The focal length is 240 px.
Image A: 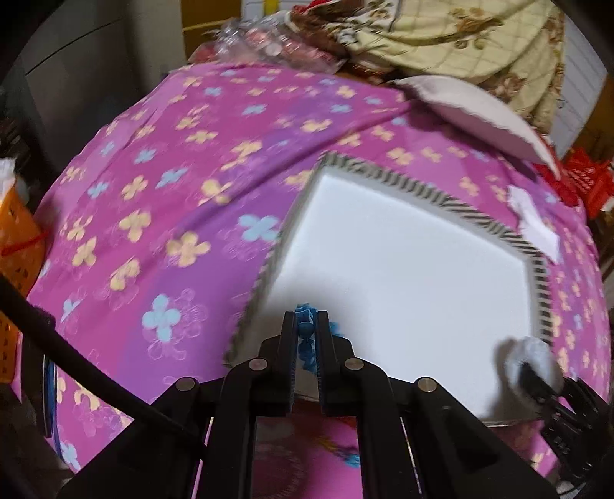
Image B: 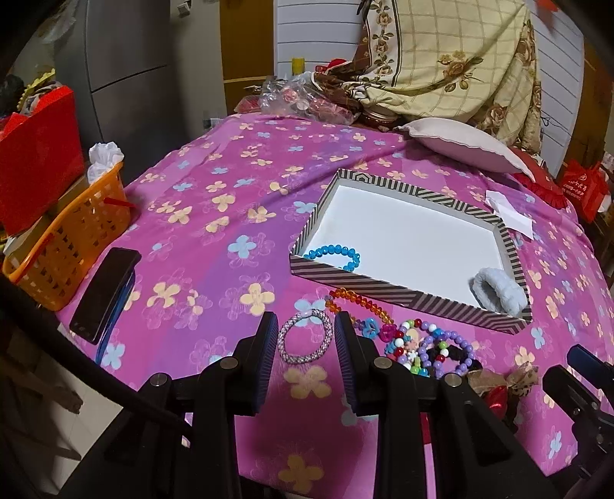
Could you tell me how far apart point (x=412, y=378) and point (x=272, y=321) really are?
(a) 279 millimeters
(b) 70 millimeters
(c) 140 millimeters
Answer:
(b) 70 millimeters
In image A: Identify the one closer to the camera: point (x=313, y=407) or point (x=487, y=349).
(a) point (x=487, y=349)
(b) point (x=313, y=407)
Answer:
(b) point (x=313, y=407)
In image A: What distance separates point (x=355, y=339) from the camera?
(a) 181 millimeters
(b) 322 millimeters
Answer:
(a) 181 millimeters
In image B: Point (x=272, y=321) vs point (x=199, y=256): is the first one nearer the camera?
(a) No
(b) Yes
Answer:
(b) Yes
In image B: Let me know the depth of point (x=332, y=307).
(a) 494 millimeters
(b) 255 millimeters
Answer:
(b) 255 millimeters
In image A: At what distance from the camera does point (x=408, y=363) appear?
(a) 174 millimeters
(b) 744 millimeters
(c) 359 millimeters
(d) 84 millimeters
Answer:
(a) 174 millimeters
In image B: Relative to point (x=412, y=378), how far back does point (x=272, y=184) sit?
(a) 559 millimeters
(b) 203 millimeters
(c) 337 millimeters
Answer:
(c) 337 millimeters
